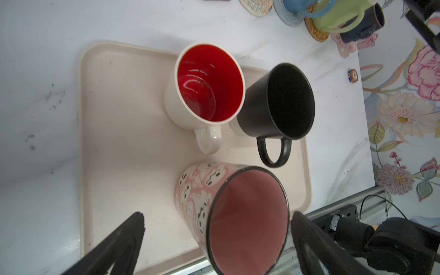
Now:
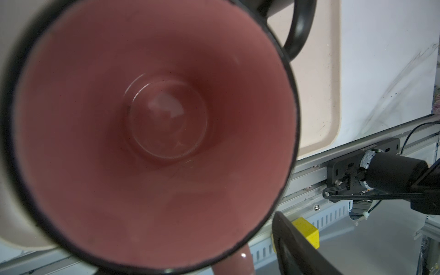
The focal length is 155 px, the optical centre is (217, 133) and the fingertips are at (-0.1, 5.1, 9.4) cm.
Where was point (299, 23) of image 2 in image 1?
[284, 149]
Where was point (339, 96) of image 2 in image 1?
[309, 175]
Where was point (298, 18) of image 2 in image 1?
[284, 148]
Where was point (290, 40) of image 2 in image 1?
[280, 158]
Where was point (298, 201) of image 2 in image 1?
[288, 258]
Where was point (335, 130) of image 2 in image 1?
[309, 199]
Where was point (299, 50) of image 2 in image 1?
[286, 161]
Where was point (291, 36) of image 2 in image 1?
[280, 156]
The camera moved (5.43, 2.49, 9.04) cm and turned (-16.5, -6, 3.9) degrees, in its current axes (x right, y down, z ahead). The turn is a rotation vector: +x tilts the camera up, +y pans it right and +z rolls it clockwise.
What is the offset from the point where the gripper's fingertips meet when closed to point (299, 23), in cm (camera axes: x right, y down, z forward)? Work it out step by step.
Match in image 1: (284, 149)
Lens distortion: small, but non-square pixels can throw off triangulation
Depth by eye ~ 9.6 cm
Right of the camera ~ 5.1 cm
Down from the camera ~ -6.4 cm
From the fingertips = (right, down, depth) - fingertips = (5.1, -6.4, 9.6) - (-0.1, 5.1, 9.4) = (5.2, -11.5, 0.2) cm
Would the fingertips close on that exact spot? no
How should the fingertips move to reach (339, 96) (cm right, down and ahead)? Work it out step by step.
Match in image 1: (309, 175)
Lens distortion: small, but non-square pixels can throw off triangulation
Depth by eye ~ 23.2 cm
Right of the camera ~ 18.4 cm
Down from the camera ~ -5.2 cm
From the fingertips = (right, down, depth) - fingertips = (18.4, -5.2, 23.2) - (-0.1, 5.1, 9.4) = (18.5, -10.3, 13.8) cm
Would the fingertips close on that exact spot? no
